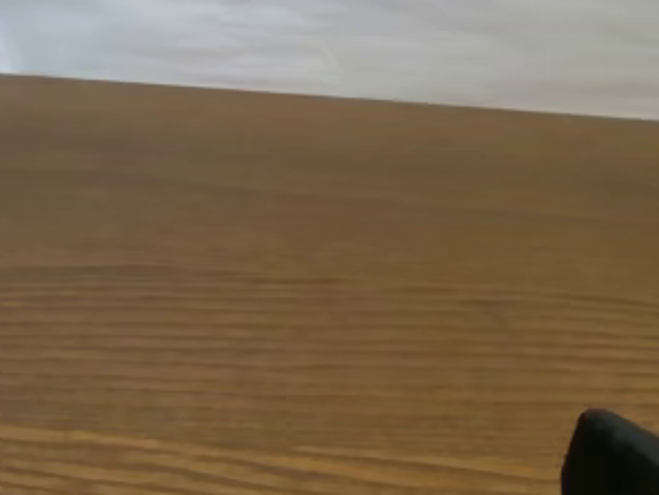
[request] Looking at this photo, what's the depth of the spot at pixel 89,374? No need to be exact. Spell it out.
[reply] Thirty-three centimetres.
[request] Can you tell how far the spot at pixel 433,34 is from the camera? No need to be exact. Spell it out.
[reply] Sixty-two centimetres.
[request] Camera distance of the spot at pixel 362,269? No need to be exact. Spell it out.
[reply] Forty-four centimetres.
